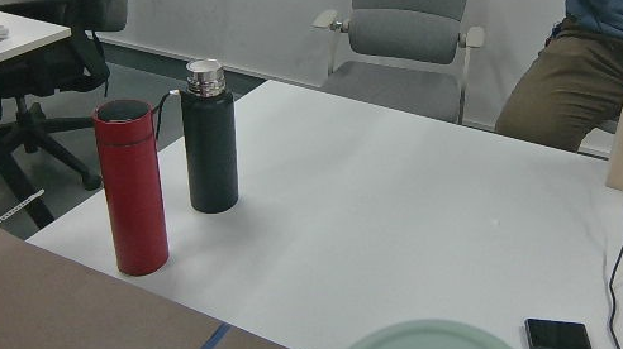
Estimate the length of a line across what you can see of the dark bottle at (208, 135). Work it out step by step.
Actual size ≈ 6.7 cm
Edge pixels: (185, 138), (234, 133)
Size in pixels = √((234 - 185)² + (138 - 133)²) = 49 px
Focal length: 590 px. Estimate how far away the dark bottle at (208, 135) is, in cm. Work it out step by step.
Depth = focal length · actual size / size in pixels = 590 · 6.7 / 49 = 80.7 cm
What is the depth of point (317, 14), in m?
2.595
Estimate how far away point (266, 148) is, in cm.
105.4
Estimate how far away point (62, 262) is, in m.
0.626
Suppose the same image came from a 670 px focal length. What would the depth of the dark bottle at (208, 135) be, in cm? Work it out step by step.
Depth = focal length · actual size / size in pixels = 670 · 6.7 / 49 = 91.6 cm
